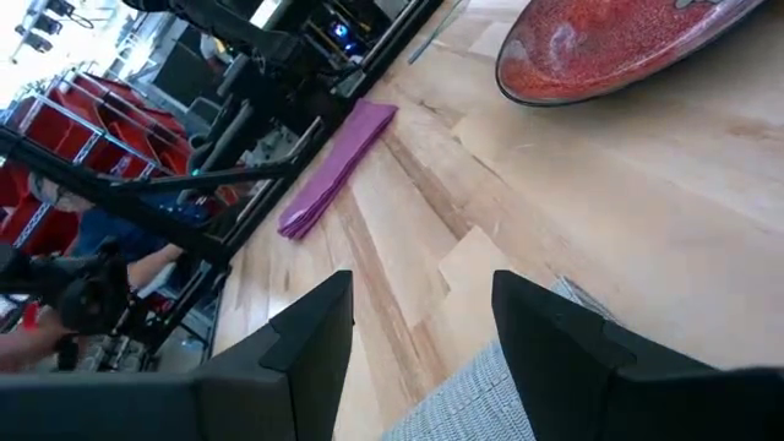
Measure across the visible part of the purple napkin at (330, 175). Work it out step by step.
True size ~ 23.9 cm
Endpoints: (289, 236), (379, 104)
Apparent size = sqrt((379 - 289)**2 + (236 - 104)**2) = 160 px
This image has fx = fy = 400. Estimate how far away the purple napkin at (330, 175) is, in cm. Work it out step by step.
Depth = focal length * true size / apparent size = 400 * 23.9 / 160 = 59.8 cm
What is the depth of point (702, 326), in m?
0.161
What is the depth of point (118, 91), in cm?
282.6
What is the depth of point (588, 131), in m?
0.267
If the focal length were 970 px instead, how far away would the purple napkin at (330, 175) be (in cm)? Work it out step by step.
Depth = focal length * true size / apparent size = 970 * 23.9 / 160 = 144.9 cm
